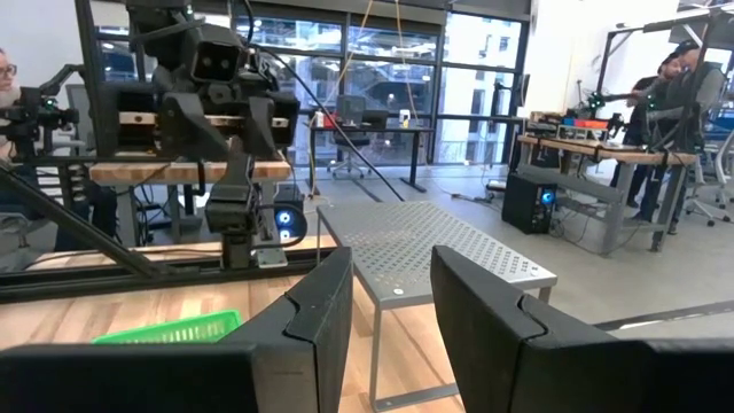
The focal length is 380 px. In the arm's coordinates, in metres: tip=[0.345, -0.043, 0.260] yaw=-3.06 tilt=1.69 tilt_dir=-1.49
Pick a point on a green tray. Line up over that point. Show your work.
Green tray: pixel (172, 330)
Spot straight below the gripper: below the picture
Gap right in the picture ≈ -0.233 m
Gap up in the picture ≈ 0.285 m
Picture right, in the arm's axes = (cos(yaw), sin(yaw)) = (cos(-3.06), sin(-3.06)) = (-0.997, -0.082)
Picture up, in the arm's axes = (-sin(yaw), cos(yaw)) = (0.082, -0.997)
Move = gap right × picture right + gap up × picture up = -0.233 × (-0.997, -0.082) + 0.285 × (0.082, -0.997) = (0.256, -0.265) m
Target = tip + move = (0.345, -0.043) + (0.256, -0.265) = (0.601, -0.308) m
Length of the move = √(0.256² + (-0.265)²) = 0.368 m
Lined up before the move (within 0.02 m)? 0.368 ≥ 0.02, so no
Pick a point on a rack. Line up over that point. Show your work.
Rack: pixel (396, 239)
Spot straight below the gripper: below the picture
Gap right in the picture ≈ 0.033 m
Gap up in the picture ≈ 0.383 m
Picture right, in the arm's axes = (cos(yaw), sin(yaw)) = (cos(-3.06), sin(-3.06)) = (-0.997, -0.082)
Picture up, in the arm's axes = (-sin(yaw), cos(yaw)) = (0.082, -0.997)
Move = gap right × picture right + gap up × picture up = 0.033 × (-0.997, -0.082) + 0.383 × (0.082, -0.997) = (-0.001, -0.385) m
Target = tip + move = (0.345, -0.043) + (-0.001, -0.385) = (0.344, -0.428) m
Length of the move = √((-0.001)² + (-0.385)²) = 0.385 m
Lined up before the move (within 0.02 m)? 0.385 ≥ 0.02, so no
